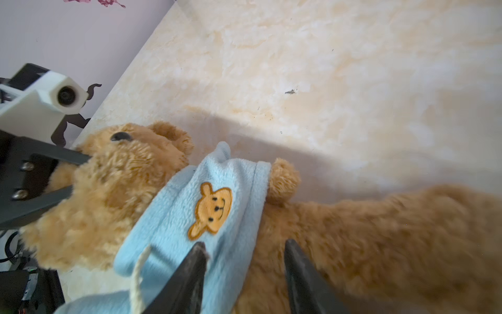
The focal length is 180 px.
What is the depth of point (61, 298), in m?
0.275
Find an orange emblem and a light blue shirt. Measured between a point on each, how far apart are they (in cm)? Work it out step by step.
Orange emblem: pixel (212, 211), depth ≈ 11.8 cm
Light blue shirt: pixel (174, 217), depth ≈ 11.8 cm
Gap in the image plane ≈ 2.6 cm
Depth gap = 11.8 - 11.8 = 0.0 cm
Total distance = √(gap in the image plane² + depth gap²) = √(2.6² + 0.0²) = 2.6 cm
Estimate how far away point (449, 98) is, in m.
0.162
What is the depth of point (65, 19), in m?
0.458
